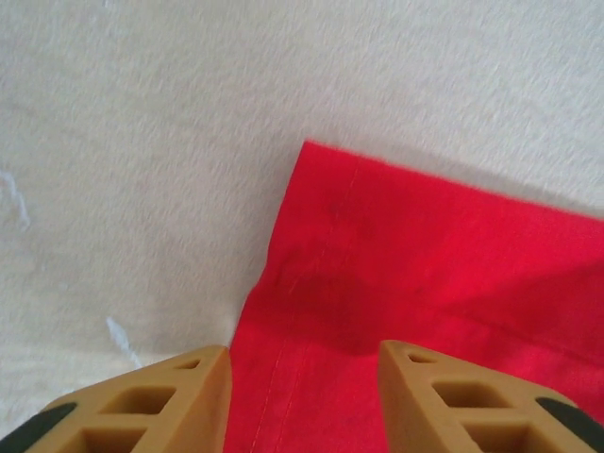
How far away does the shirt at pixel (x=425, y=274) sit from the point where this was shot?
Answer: about 100 mm
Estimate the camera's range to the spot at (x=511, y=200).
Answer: about 99 mm
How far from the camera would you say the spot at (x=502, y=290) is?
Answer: about 102 mm
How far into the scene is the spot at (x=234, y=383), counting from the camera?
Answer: about 103 mm
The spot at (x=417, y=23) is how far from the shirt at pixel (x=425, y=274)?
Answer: about 65 mm
